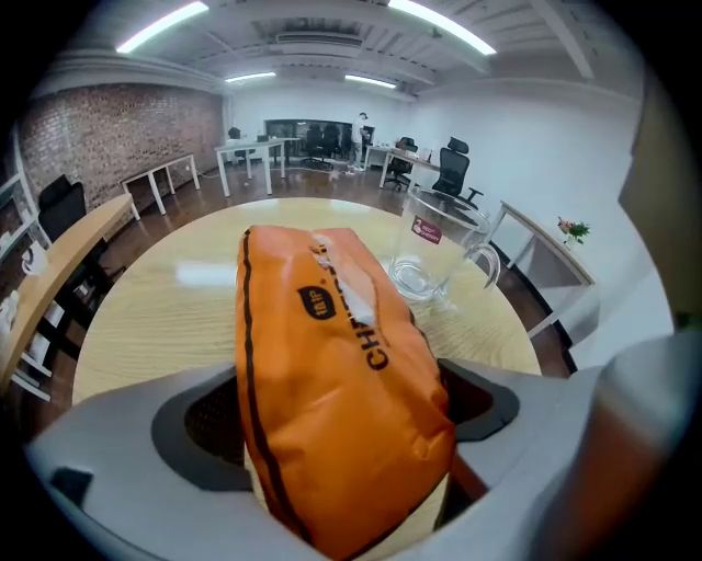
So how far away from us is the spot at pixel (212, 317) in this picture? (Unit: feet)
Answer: 0.4
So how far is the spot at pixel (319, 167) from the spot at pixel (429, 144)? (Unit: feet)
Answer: 9.3
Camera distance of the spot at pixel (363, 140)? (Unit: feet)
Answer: 13.8
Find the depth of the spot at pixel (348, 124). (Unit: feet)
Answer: 12.8
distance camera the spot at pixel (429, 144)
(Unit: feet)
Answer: 10.0
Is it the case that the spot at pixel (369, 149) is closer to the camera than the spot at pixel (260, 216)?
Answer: no
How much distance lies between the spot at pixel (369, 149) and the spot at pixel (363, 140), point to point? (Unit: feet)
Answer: 1.8
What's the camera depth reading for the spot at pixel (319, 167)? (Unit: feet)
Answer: 13.0
